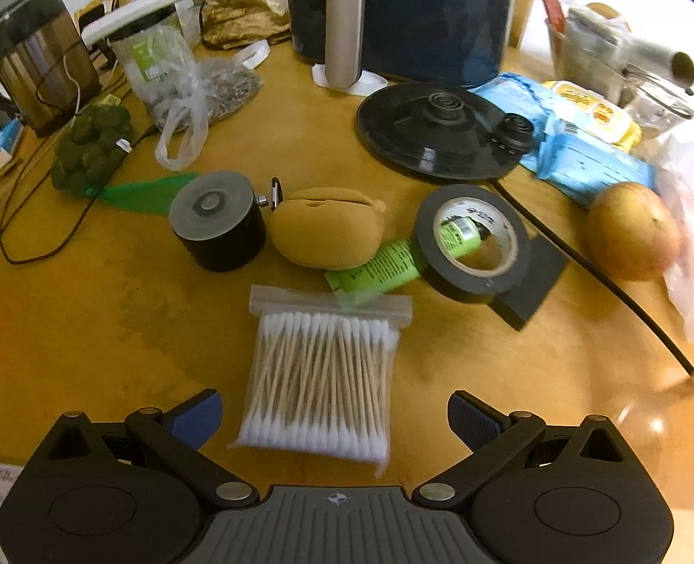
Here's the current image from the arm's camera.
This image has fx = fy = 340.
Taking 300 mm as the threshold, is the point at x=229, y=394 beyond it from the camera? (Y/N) N
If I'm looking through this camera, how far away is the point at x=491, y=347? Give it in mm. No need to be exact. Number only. 188
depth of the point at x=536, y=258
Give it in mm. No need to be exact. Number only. 203
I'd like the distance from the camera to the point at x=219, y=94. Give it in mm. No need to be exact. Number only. 290
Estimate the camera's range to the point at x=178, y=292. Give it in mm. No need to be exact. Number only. 211
